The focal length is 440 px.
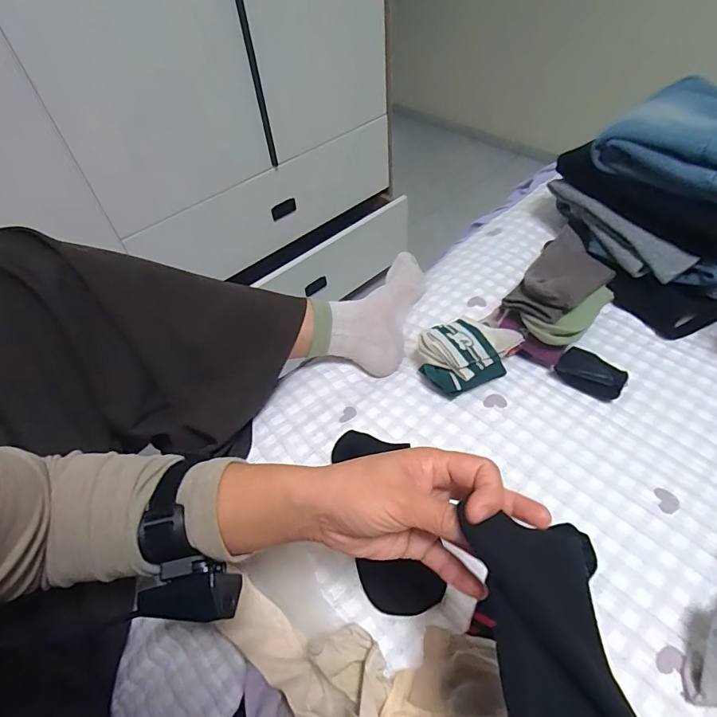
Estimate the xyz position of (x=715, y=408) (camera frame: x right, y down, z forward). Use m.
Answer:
(0.407, 0.057, 0.508)

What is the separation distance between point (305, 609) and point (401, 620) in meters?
0.087

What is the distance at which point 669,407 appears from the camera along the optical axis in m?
0.515

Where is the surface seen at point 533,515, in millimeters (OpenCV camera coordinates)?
(116, 104, 295)

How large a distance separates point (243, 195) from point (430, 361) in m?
0.734

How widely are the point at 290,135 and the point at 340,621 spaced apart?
107.5 centimetres

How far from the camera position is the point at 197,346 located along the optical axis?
1.608 ft

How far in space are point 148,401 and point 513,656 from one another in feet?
1.326

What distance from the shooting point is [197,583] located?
0.999ft

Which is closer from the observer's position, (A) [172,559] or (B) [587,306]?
(A) [172,559]

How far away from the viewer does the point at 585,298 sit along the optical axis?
546mm

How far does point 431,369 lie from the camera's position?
549mm

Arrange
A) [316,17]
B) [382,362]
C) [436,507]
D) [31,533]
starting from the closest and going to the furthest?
[436,507] → [31,533] → [382,362] → [316,17]

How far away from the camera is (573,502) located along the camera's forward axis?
0.451 metres

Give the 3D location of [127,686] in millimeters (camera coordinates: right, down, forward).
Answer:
(-211, 299, 406)

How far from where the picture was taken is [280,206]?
112.5cm

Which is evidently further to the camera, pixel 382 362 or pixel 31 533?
pixel 382 362

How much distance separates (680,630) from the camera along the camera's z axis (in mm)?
375

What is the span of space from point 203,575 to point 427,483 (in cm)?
16.8

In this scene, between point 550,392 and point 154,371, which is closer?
point 154,371

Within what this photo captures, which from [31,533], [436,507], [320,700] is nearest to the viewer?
[436,507]

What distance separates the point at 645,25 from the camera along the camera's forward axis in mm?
1578
